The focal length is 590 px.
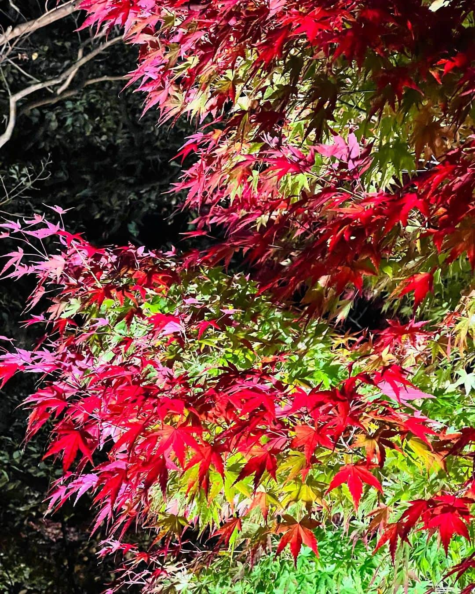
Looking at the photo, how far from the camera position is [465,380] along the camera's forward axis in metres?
1.82

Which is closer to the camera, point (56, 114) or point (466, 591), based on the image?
point (466, 591)

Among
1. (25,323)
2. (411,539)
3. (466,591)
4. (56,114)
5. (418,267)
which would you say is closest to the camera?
(466,591)

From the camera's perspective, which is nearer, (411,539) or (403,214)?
(403,214)

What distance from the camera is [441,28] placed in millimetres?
1362

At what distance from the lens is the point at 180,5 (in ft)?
5.78

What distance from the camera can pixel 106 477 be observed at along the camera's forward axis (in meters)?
1.63

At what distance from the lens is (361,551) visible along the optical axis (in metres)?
2.14

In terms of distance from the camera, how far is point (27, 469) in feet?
13.2

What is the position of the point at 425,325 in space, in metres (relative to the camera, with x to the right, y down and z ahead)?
(0.74, 0.11, 2.32)

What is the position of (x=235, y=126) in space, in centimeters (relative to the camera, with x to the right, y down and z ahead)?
(-1, -60, 207)

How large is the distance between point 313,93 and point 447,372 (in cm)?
99

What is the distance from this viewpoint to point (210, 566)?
2.40 meters

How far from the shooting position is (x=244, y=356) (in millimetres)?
1973

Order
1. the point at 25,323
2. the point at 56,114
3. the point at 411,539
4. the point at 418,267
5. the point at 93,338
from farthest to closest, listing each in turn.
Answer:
the point at 56,114
the point at 25,323
the point at 93,338
the point at 411,539
the point at 418,267

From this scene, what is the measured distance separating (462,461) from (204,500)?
0.74 meters

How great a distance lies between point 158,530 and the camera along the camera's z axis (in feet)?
11.1

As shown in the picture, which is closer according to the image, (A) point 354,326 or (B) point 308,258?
(B) point 308,258

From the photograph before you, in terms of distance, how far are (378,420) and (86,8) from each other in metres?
1.76

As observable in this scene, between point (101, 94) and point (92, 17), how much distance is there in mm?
3178

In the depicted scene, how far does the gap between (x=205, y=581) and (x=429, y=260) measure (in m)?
1.59

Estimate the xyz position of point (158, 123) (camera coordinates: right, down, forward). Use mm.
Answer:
(-280, -619, 2104)

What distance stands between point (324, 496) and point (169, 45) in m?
1.46
